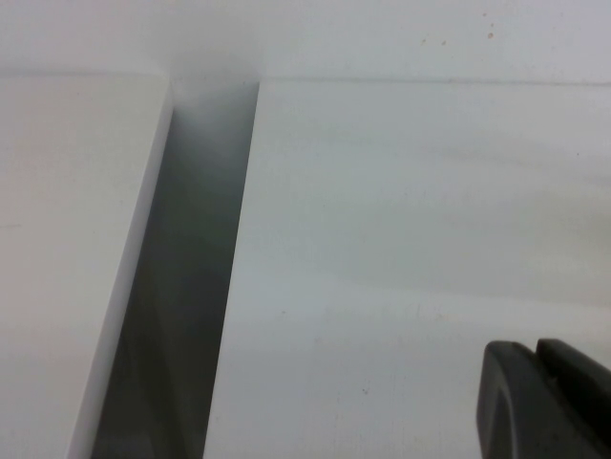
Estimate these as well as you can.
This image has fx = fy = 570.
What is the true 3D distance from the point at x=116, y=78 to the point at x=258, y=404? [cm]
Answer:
Approx. 40.7 cm
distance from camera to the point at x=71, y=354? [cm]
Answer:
Approx. 32.7 cm
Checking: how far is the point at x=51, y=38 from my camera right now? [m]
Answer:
Approx. 0.551 m
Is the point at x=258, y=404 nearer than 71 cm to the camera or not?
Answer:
Yep
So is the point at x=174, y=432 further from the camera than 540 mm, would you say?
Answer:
Yep
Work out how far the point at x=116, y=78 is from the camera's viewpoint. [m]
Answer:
Approx. 0.580 m
